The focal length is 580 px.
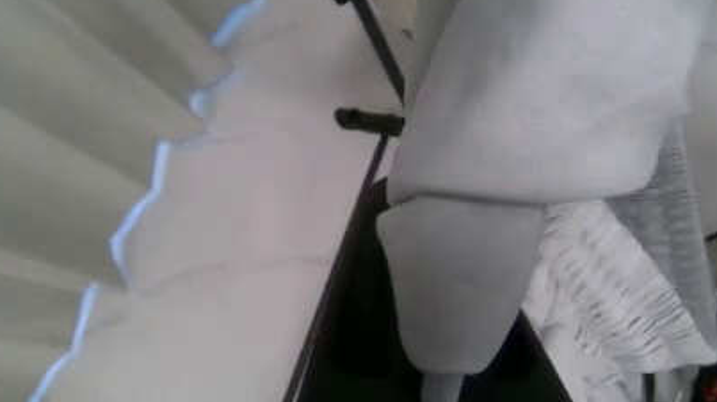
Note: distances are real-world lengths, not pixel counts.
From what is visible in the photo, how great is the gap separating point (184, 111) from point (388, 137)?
50.2 cm

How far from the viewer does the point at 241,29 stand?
1520mm

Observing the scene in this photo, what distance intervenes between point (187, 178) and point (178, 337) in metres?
0.38

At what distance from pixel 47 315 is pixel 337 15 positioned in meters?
0.97

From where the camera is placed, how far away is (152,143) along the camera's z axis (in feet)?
4.59

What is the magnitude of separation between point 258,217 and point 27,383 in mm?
635

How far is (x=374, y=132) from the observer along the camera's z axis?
1265 mm

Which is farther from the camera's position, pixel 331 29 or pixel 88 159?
pixel 331 29

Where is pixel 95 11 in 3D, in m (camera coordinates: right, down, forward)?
(-0.516, -0.372, 1.127)

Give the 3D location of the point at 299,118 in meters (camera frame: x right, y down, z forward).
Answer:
(-0.137, -0.194, 1.360)

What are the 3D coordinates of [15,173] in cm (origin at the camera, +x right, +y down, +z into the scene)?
(-66.2, -5.3, 110.1)

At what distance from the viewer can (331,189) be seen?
126.2cm

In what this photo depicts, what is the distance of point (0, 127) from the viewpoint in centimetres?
104.5

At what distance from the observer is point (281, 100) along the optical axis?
1.40 metres

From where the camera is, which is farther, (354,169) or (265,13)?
(265,13)

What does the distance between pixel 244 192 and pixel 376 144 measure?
1.074 feet

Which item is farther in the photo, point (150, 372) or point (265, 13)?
point (265, 13)

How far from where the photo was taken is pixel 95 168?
1.25 meters

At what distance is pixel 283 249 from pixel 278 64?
48.7 cm

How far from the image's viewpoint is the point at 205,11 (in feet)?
4.66

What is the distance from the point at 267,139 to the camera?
4.479ft
